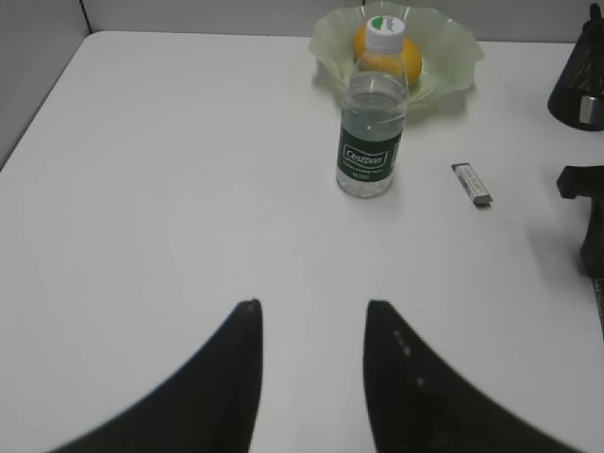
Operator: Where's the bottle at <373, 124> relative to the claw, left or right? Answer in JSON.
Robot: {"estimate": "right"}
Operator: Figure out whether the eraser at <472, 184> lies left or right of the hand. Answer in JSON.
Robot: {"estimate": "right"}
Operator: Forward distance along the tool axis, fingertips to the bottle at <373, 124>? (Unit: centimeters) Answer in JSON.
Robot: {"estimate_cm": 30.8}
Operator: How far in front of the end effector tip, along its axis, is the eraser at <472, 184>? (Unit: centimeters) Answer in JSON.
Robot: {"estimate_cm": 36.0}
